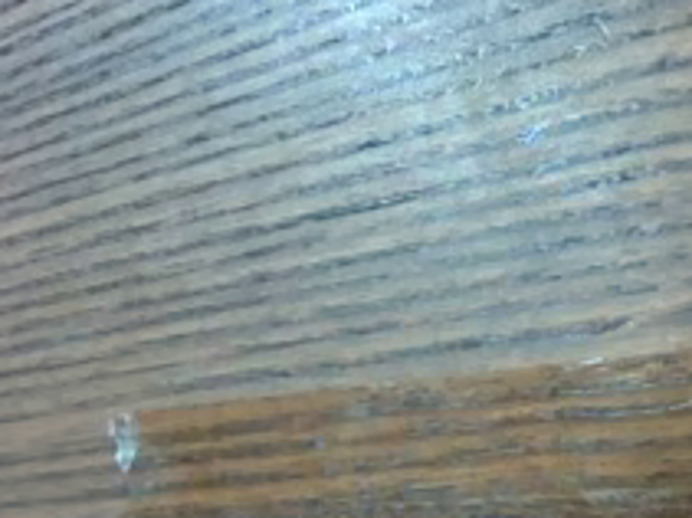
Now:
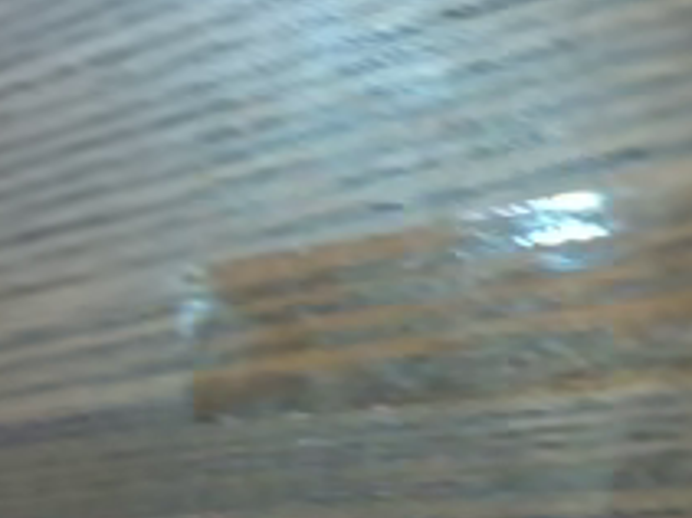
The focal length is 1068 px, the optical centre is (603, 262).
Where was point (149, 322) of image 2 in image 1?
[91, 456]
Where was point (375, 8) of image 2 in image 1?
[254, 206]
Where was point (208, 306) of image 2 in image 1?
[137, 446]
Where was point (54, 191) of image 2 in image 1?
[7, 341]
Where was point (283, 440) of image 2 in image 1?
out of view
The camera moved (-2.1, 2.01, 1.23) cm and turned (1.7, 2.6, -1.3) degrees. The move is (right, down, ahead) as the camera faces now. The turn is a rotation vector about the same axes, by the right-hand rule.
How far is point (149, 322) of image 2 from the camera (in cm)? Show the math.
Same point in image 1: (91, 456)
Lens distortion: small
Corrected for the turn = (91, 456) rotated by (-1.7, -2.6, 1.3) degrees = (22, 481)
Disparity in y = 481 - 322 = 159 px
Pixels from centre = 481 - 262 = 219 px
Depth = (focal length * move down - pixels from centre * move ahead) / disparity = (1068 * 2.01 - 219 * 1.23) / 159 = (2146.68 - 269.37) / 159 = 1877.31 / 159 = 11.8 cm
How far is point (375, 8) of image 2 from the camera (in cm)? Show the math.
Same point in image 1: (254, 206)
Lens distortion: small
Corrected for the turn = (254, 206) rotated by (-1.7, -2.6, 1.3) degrees = (201, 229)
Disparity in y = 229 - 8 = 221 px
Pixels from centre = 229 - 262 = -33 px
Depth = (focal length * move down - pixels from centre * move ahead) / disparity = (1068 * 2.01 - (-33) * 1.23) / 221 = (2146.68 - (-40.59)) / 221 = 2187.27 / 221 = 9.9 cm
